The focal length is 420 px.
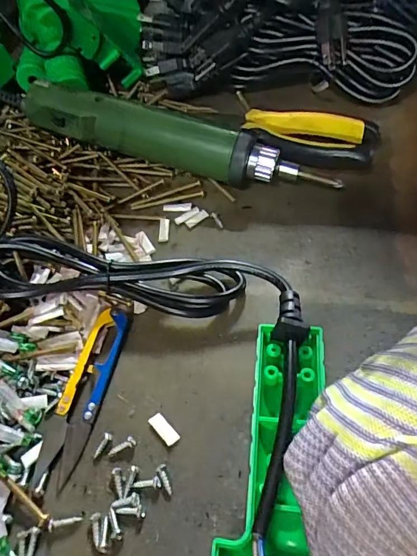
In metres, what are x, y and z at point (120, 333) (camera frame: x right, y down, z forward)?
(-0.053, 0.034, 0.256)

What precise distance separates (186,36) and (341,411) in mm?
361

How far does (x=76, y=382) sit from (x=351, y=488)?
0.546 feet

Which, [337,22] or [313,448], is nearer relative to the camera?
[313,448]

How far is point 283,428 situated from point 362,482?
0.079m

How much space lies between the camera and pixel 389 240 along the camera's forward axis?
287 mm

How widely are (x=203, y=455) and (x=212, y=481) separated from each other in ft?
0.043

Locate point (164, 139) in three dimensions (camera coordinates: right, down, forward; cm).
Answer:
(-3.3, -10.5, 32.0)

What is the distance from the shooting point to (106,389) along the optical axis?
24.0 cm

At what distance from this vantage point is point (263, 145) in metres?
0.307

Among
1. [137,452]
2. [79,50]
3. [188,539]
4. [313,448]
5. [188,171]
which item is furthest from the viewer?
[79,50]

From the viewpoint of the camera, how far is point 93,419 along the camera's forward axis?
0.751 ft

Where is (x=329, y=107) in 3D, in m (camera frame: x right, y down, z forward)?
(0.110, -0.155, 0.386)

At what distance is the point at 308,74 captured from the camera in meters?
0.381

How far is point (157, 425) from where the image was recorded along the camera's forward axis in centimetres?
22.5

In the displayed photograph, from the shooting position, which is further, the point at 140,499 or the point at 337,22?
the point at 337,22

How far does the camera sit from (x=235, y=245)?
0.297 meters

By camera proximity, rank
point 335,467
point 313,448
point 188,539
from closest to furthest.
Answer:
point 335,467, point 313,448, point 188,539

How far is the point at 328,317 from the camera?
0.838ft

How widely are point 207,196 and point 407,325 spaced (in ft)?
0.554

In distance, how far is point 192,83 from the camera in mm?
383

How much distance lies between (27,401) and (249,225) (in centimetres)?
18.3

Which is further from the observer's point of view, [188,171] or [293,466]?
[188,171]
